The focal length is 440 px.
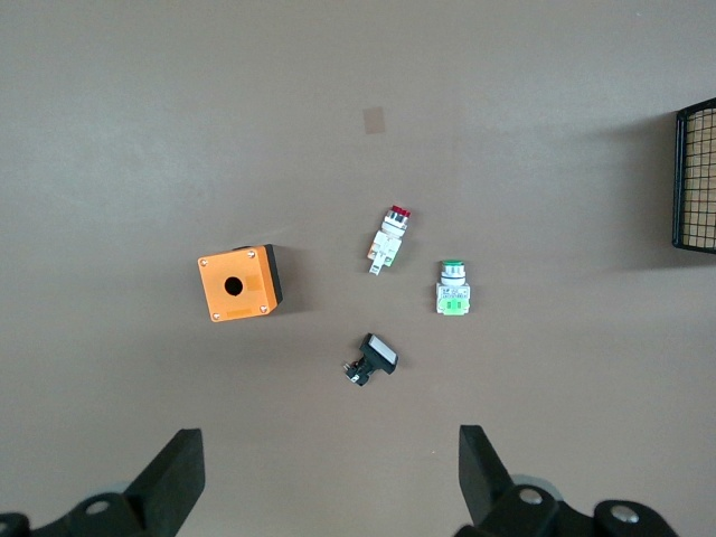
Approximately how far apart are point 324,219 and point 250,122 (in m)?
0.148

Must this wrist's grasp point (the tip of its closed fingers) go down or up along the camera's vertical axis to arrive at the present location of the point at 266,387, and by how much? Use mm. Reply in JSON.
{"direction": "down", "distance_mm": 91}

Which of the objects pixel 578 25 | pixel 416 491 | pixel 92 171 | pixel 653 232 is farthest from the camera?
pixel 416 491

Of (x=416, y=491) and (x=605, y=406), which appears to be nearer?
(x=605, y=406)

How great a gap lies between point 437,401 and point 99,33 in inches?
24.36

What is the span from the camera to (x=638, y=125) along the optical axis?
0.491 meters

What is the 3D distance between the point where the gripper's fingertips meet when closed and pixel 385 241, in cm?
35.4

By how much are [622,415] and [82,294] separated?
72.4 cm

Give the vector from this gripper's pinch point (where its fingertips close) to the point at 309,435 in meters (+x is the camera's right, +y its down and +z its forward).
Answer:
(-0.060, 0.158, 0.422)

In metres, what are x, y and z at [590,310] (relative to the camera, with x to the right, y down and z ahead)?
(0.281, 0.046, 0.530)

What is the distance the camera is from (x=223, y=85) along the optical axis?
51.7 cm

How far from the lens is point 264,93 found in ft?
1.692

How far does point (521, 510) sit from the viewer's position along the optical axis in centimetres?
9.9

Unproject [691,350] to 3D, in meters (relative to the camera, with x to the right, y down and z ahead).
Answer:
(0.407, 0.095, 0.529)

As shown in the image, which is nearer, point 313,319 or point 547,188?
point 547,188

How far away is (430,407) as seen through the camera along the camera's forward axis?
56.7cm

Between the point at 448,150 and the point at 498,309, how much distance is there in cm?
20.3

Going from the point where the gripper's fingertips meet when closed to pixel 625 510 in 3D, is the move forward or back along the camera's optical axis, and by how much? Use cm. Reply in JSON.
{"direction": "back", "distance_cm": 6.9}

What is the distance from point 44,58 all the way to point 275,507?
65.7 centimetres

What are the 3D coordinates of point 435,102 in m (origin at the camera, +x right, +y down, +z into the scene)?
(0.086, -0.199, 0.503)

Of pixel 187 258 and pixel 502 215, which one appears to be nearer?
pixel 502 215

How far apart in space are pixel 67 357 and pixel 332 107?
1.615ft

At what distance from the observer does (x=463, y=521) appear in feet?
1.941

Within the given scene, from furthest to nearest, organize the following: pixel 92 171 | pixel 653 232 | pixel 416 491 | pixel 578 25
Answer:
pixel 416 491, pixel 92 171, pixel 653 232, pixel 578 25

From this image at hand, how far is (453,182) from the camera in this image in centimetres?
51.7

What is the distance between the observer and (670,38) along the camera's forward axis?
47.4cm

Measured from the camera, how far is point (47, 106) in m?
0.537
